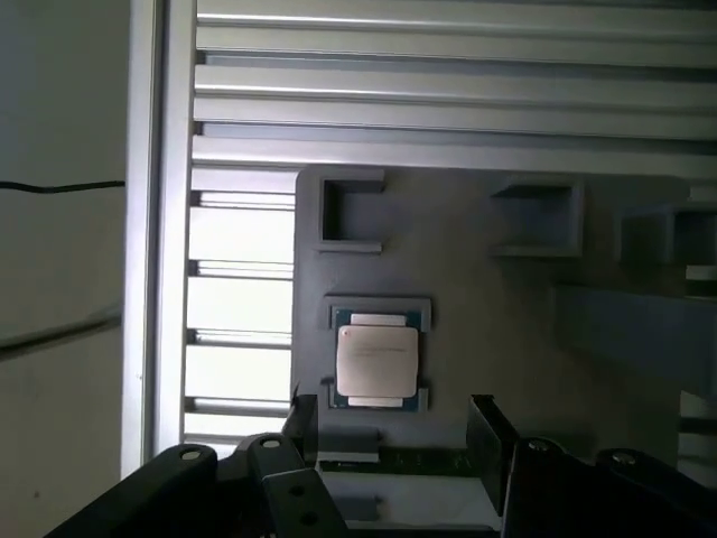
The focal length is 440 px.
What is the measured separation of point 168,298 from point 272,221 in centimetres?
7.5

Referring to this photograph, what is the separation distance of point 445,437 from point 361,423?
4.8 cm

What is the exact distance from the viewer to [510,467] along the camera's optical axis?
0.360 ft

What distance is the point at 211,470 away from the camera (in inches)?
3.89

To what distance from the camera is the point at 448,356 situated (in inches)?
9.68

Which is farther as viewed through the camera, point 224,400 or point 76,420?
point 76,420

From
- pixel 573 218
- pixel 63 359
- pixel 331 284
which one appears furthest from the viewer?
pixel 63 359

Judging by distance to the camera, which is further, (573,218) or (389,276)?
(389,276)

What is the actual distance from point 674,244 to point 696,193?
0.043 meters

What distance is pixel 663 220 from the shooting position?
0.207 metres

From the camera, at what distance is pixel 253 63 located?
0.250 m

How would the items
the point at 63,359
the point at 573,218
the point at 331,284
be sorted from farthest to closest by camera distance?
1. the point at 63,359
2. the point at 331,284
3. the point at 573,218

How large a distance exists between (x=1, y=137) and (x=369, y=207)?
1.278 meters

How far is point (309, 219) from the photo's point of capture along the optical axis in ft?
0.794

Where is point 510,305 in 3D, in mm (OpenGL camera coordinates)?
(83, -17, -245)

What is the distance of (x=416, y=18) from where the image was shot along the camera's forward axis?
9.71 inches

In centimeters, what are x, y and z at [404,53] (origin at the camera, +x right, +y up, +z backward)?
(2.5, 12.4, -24.7)

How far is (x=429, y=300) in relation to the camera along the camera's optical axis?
235mm

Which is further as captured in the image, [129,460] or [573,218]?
[129,460]

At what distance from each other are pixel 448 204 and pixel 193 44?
171 millimetres

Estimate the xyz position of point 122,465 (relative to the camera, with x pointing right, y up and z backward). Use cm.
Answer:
(-13.8, -11.1, -25.5)

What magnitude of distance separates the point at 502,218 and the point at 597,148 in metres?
0.068

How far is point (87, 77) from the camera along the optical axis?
108.7 cm
